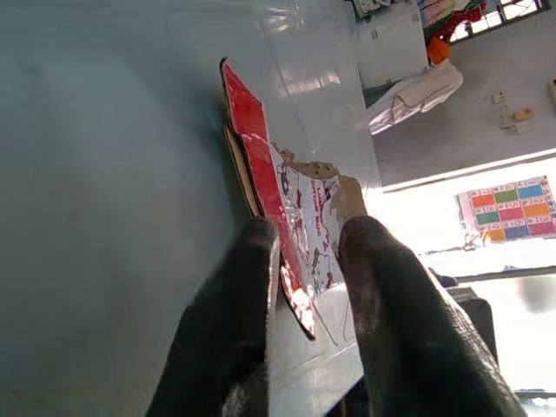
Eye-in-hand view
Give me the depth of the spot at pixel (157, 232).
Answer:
about 10.7 cm
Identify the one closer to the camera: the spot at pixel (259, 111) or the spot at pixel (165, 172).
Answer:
the spot at pixel (165, 172)
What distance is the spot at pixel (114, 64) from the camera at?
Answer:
about 10.5 cm
